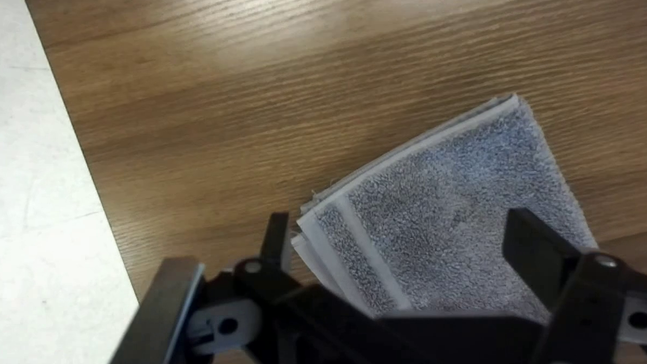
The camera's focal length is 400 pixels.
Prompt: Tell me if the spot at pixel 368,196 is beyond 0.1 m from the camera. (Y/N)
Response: Y.

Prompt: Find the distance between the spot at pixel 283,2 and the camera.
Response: About 0.265 m.

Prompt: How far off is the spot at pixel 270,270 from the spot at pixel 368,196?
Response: About 0.149 m.

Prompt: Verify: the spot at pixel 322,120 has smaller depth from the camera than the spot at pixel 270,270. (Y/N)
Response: N.

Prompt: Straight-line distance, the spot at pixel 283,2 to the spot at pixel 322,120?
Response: About 0.081 m.

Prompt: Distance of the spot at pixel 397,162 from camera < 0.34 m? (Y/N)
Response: Y.

